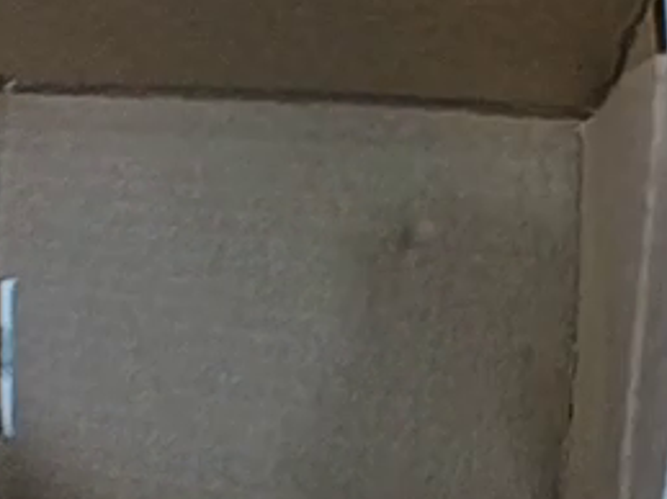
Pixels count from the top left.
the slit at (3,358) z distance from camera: 15.9 cm
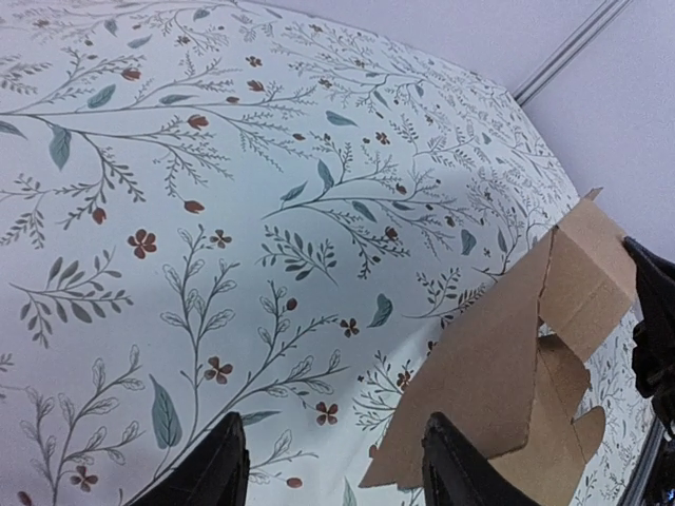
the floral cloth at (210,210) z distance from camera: 20.7 cm
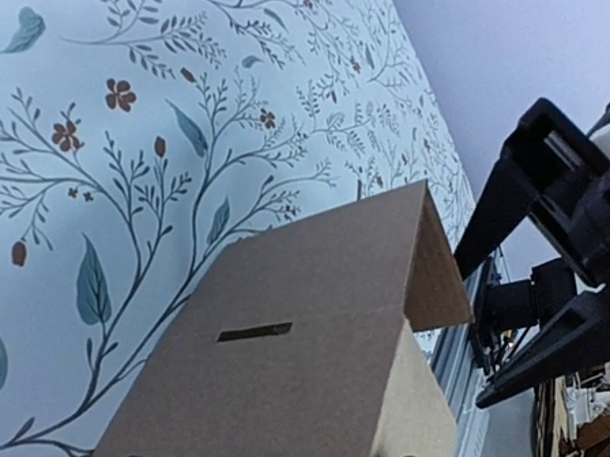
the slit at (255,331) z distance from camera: 14.5 cm
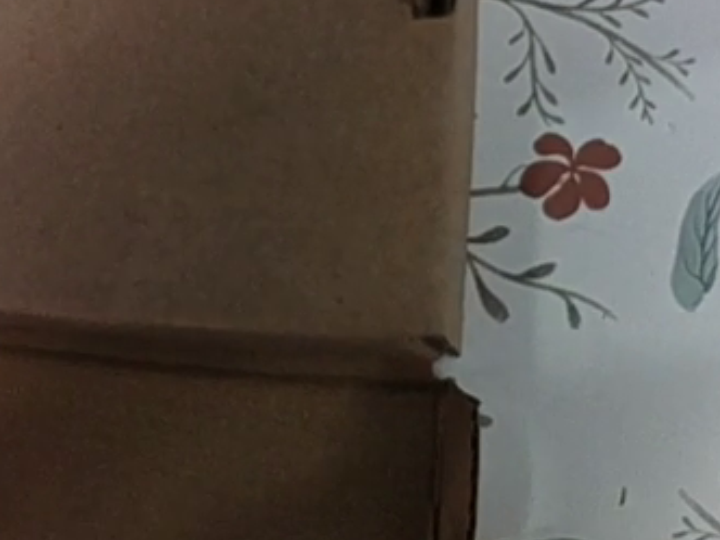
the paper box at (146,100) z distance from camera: 8.5 cm
